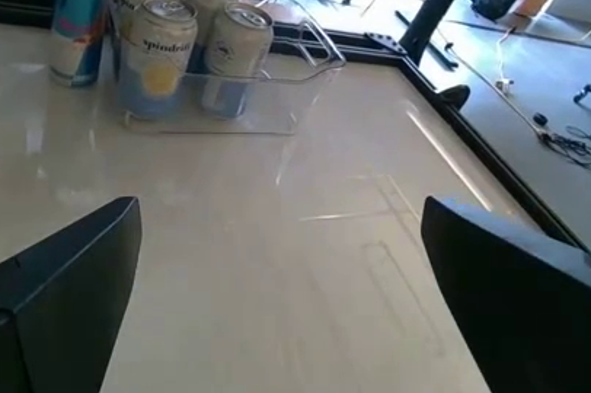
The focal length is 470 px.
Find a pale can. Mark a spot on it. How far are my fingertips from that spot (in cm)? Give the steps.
Where the fingertips would meet: pixel (288, 215), depth ≈ 10.9 cm
Pale can: pixel (153, 57), depth ≈ 45.1 cm
Ahead = object depth − fingertip depth = 45.1 − 10.9 = 34.2 cm
Right of the fingertips ≈ -9.5 cm
Down from the fingertips ≈ -9.2 cm
Distance = √(ahead² + right² + down²) = √(34.2² + (-9.5)² + (-9.2)²) = 36.7 cm
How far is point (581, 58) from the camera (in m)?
4.473
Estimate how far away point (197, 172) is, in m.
0.480
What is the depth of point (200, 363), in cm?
33.6
